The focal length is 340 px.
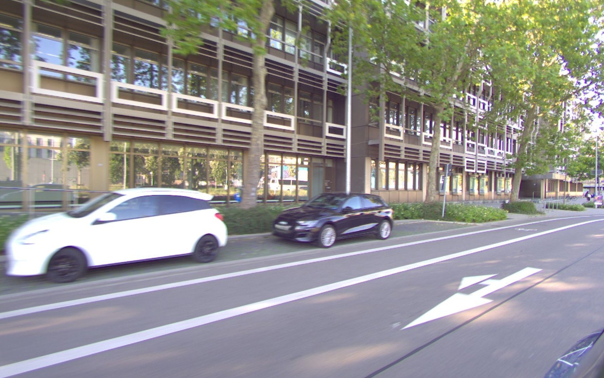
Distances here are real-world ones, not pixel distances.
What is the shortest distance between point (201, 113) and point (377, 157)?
12.4 m

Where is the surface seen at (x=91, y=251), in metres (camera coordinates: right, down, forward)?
(-3.53, 1.01, 5.68)

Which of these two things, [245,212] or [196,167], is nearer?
[245,212]

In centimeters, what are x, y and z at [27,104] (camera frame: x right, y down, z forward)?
(-1017, -300, 1249)

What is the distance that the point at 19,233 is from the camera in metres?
5.45

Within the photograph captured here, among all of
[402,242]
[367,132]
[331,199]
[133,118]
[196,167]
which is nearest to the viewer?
[402,242]

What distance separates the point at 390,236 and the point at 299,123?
40.0 feet

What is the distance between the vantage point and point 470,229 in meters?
14.1

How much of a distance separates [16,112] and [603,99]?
29464mm

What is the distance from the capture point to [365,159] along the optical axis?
2243 centimetres

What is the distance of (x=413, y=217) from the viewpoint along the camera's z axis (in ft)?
56.4

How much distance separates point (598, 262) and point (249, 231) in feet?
27.9

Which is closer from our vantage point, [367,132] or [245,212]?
[245,212]

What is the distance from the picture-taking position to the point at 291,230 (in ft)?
29.6

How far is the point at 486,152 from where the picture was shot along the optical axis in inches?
1308

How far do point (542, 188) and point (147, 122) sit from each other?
5805 centimetres

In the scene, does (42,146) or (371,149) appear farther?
(371,149)

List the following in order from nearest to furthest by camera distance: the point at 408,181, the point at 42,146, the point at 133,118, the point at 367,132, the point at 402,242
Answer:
the point at 402,242 < the point at 42,146 < the point at 133,118 < the point at 367,132 < the point at 408,181

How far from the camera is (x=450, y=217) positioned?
57.1 ft

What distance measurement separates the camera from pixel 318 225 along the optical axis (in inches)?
355

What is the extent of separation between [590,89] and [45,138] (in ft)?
90.3

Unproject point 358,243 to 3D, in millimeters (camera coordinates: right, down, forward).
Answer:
(1637, 1533, 10073)

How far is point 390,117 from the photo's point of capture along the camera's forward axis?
79.7ft
